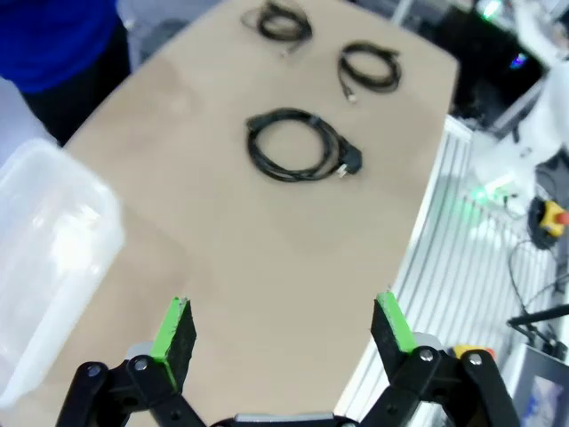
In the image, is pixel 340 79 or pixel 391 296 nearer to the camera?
pixel 391 296

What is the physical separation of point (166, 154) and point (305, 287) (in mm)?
302

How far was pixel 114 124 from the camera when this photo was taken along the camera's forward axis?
49.9cm

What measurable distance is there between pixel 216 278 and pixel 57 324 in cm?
22.4

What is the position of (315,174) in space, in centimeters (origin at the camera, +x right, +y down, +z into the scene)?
(5.0, -7.2, 51.3)

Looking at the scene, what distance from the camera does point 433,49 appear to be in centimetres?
71.6

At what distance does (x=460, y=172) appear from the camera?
75.5 cm

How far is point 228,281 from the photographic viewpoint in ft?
1.434

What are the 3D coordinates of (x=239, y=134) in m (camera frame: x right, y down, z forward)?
(-0.074, -0.141, 0.523)

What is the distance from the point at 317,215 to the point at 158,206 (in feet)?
0.794

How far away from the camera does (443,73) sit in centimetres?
68.0

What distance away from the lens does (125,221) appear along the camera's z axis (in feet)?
1.456

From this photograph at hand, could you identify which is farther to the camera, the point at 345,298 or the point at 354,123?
the point at 354,123

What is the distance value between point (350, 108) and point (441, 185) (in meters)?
0.327

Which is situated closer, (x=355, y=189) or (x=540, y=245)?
(x=355, y=189)

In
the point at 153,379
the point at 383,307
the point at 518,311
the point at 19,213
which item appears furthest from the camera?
the point at 518,311

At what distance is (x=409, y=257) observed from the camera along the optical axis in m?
0.650

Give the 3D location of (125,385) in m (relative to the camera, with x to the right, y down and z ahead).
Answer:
(-0.051, 0.054, 0.086)

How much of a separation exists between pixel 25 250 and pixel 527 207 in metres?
1.123

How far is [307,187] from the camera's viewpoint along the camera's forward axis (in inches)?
19.91

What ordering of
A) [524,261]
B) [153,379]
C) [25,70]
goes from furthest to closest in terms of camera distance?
[524,261], [25,70], [153,379]

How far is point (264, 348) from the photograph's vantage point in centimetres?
41.2

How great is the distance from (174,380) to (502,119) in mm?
2229
